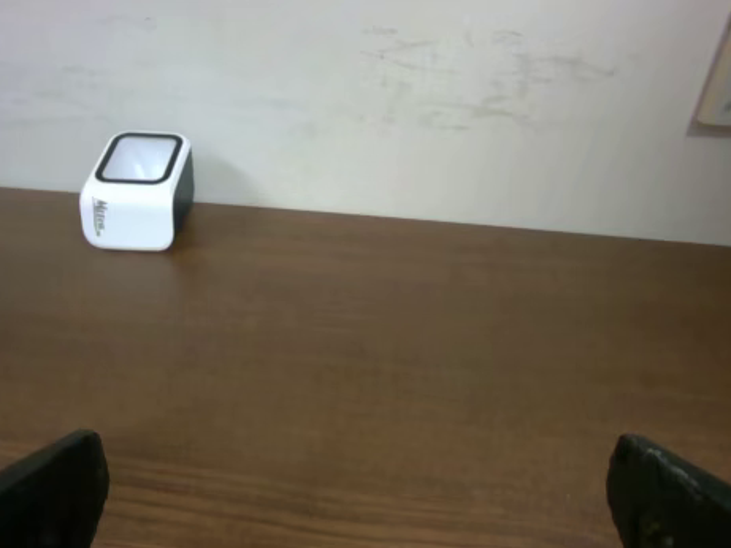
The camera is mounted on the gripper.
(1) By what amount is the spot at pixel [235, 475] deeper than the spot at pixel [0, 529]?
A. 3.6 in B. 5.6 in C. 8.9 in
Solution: C.
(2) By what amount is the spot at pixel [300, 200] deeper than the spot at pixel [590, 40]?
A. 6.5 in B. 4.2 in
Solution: B.
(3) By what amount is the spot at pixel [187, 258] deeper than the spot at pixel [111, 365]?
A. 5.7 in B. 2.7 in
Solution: A.
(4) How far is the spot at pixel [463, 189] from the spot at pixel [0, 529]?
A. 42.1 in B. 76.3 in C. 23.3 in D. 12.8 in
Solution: C.
